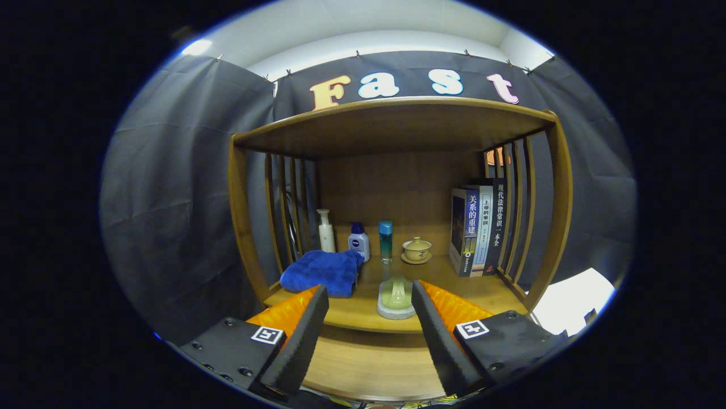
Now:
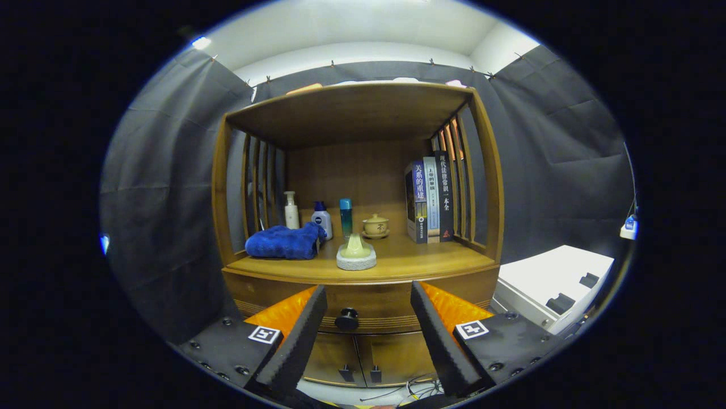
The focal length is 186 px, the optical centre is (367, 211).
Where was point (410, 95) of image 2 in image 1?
[475, 113]
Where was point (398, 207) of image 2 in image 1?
[442, 228]
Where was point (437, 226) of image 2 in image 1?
[483, 261]
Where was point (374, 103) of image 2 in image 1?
[426, 119]
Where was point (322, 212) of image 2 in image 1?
[360, 235]
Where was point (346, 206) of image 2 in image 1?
[387, 231]
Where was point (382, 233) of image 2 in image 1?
[423, 260]
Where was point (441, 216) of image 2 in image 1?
[489, 252]
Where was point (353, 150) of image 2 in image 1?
[393, 161]
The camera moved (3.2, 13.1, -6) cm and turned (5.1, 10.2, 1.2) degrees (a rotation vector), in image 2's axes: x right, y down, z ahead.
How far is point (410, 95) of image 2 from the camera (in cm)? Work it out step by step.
Match in image 1: (475, 113)
Lens distortion: too large to triangulate
Depth by eye: about 32.3 cm
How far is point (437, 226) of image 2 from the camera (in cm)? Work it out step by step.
Match in image 1: (483, 261)
Lens distortion: too large to triangulate
Depth by eye: about 48.5 cm
